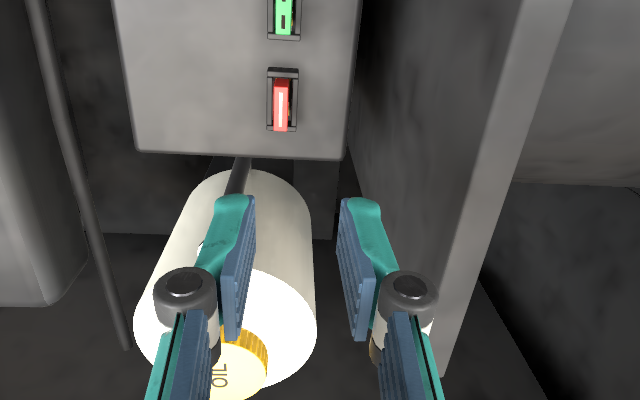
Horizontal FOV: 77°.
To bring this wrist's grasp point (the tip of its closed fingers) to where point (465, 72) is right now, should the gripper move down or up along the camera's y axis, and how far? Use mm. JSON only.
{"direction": "up", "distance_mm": 78}

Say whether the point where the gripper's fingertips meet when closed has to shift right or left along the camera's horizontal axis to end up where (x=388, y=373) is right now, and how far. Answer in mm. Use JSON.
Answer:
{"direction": "right", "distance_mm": 23}

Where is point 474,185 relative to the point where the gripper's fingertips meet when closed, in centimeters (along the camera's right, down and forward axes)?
(7.9, -2.3, 5.1)

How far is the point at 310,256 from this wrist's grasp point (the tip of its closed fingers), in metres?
0.263

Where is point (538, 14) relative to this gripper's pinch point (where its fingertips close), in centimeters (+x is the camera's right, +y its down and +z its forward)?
(8.9, -8.6, 1.6)

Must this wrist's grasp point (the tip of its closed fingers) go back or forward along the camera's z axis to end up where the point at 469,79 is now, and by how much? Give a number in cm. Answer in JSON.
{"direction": "forward", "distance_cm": 5.5}

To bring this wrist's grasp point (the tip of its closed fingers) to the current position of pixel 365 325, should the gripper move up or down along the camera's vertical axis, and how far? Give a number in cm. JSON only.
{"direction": "down", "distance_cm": 1.9}

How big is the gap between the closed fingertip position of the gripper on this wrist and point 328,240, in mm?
608

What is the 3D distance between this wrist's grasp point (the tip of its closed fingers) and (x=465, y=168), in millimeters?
100

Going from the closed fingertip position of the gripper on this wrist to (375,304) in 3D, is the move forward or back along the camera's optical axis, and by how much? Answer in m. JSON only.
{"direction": "back", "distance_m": 0.018}

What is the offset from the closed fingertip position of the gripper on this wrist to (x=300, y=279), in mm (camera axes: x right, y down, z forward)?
(-9, 50, 199)

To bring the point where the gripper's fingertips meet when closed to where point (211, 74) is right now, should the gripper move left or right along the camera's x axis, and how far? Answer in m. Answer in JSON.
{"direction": "left", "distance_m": 0.066}

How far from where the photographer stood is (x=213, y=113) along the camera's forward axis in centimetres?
28.7

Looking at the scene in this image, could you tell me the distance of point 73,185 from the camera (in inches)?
14.89

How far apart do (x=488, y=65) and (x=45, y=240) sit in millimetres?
386

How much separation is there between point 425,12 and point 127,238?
628mm

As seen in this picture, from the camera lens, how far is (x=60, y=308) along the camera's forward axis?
55.5cm

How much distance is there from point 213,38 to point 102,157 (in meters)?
0.468

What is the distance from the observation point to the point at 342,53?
27.1 cm

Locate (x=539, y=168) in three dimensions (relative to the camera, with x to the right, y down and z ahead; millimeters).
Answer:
(173, -25, 318)
